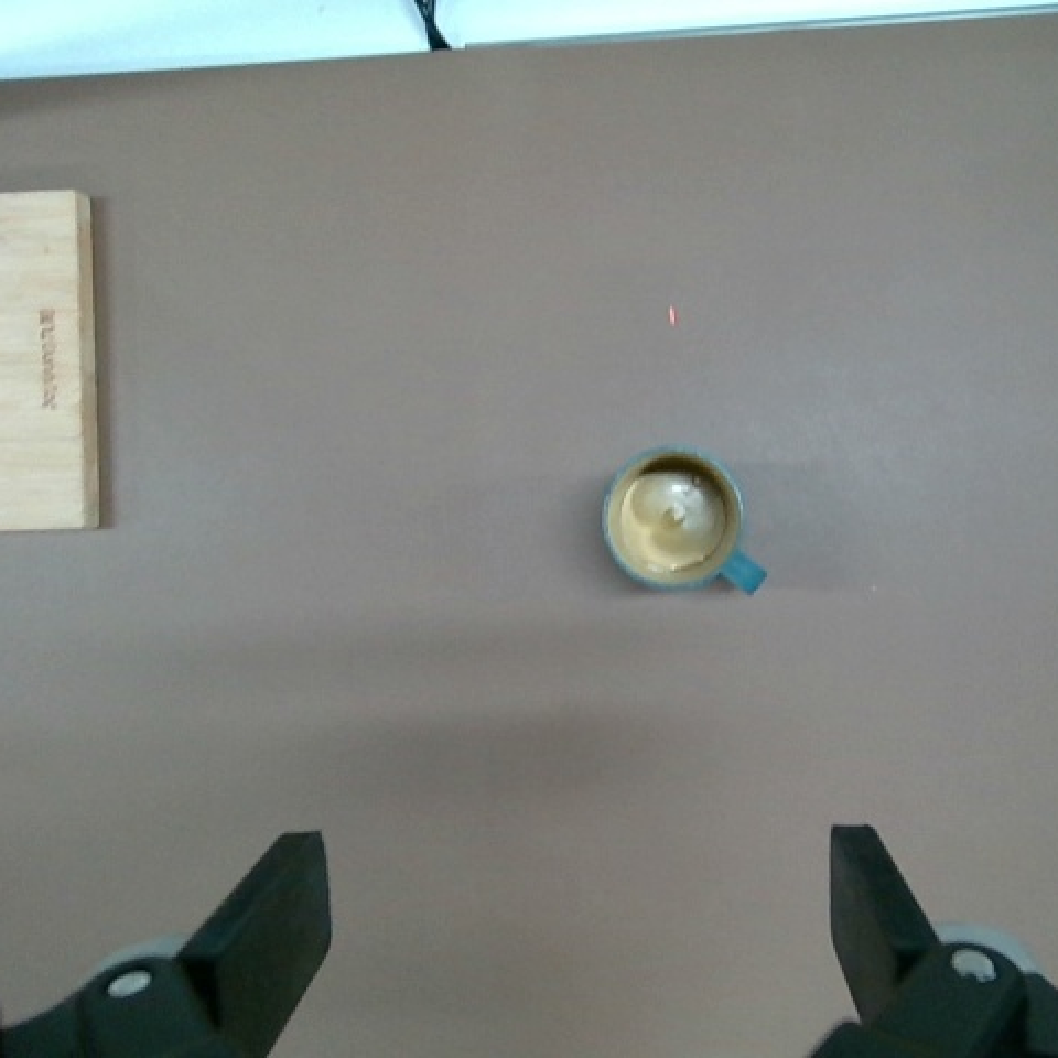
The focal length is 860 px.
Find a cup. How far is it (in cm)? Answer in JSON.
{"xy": [671, 512], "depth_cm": 58.1}
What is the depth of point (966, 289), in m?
0.567
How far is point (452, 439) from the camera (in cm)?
59.1
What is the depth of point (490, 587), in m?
0.590
